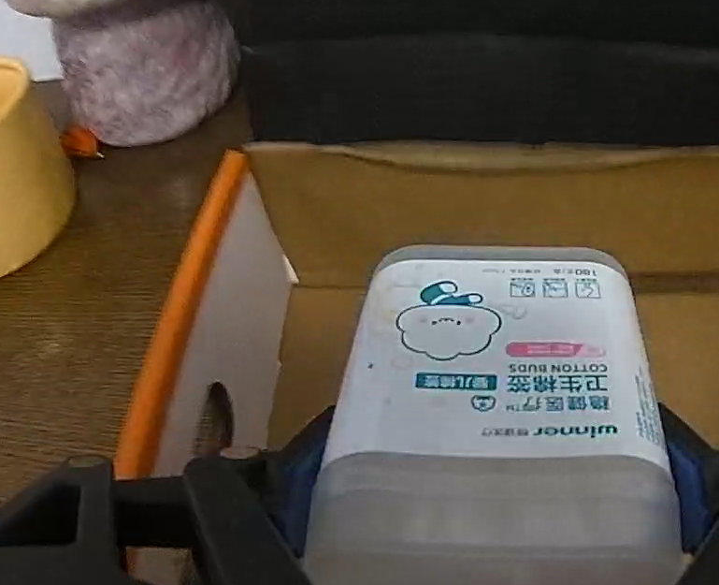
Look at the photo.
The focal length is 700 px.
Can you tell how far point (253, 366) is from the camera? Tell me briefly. It's about 24.8 cm away.
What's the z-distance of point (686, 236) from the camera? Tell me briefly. Estimated at 25.4 cm.
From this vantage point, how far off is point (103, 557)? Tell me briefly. Looks like 7.5 cm.
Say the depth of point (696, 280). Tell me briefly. Maybe 26.8 cm.
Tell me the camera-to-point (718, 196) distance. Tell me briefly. 23.7 cm from the camera.
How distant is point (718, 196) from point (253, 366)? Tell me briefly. 18.4 cm or so.
